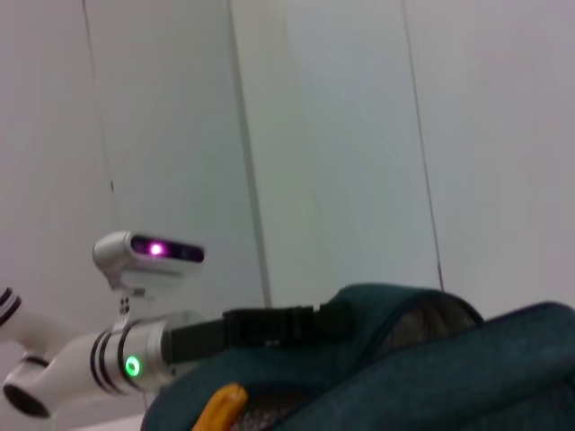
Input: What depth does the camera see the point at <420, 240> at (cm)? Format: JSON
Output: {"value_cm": 79.2}
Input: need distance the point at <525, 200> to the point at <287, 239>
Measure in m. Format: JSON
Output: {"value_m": 0.713}
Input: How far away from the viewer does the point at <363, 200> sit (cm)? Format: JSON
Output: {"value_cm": 91.7}
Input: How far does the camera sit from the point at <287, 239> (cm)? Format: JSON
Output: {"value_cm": 126.6}
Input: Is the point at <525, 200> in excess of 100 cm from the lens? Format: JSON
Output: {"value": false}
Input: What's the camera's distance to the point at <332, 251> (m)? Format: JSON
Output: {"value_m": 1.045}
